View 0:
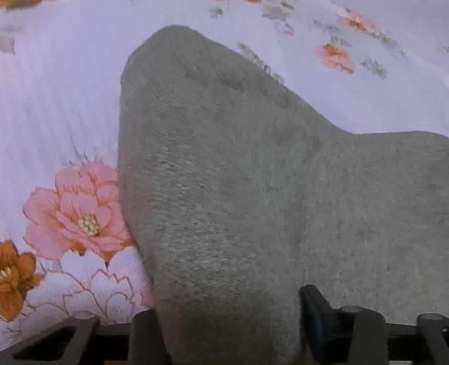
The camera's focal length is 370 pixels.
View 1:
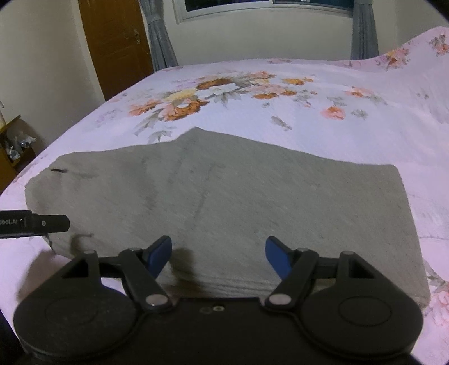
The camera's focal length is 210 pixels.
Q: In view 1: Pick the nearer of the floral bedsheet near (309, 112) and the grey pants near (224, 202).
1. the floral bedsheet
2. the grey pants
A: 2
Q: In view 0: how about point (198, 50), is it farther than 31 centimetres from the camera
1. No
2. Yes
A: 1
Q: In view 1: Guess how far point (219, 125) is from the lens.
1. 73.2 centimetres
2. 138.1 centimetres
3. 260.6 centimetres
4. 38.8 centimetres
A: 4
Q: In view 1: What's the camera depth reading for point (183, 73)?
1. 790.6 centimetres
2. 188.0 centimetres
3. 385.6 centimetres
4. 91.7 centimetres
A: 4
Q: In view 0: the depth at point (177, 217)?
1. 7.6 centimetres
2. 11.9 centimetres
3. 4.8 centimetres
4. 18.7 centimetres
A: 2
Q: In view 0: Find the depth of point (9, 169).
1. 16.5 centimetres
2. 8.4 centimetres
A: 1
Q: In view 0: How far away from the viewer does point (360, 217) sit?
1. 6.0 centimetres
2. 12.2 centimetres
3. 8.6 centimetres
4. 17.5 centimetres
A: 4
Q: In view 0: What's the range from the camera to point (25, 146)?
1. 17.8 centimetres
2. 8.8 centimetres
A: 1
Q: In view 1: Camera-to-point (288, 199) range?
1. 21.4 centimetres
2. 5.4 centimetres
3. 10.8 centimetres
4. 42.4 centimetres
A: 1
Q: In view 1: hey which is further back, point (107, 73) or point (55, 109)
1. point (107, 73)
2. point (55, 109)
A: 1
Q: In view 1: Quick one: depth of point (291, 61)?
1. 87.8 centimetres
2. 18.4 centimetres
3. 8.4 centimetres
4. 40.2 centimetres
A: 1
